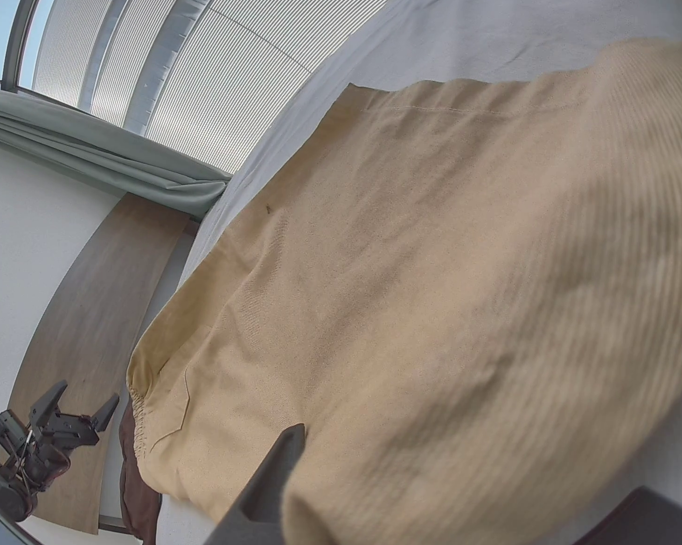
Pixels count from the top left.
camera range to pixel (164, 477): 0.157 meters
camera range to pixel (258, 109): 0.978 meters
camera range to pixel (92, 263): 0.701 meters
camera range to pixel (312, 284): 0.171 meters
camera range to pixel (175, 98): 0.814 meters
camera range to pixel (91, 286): 0.661 meters
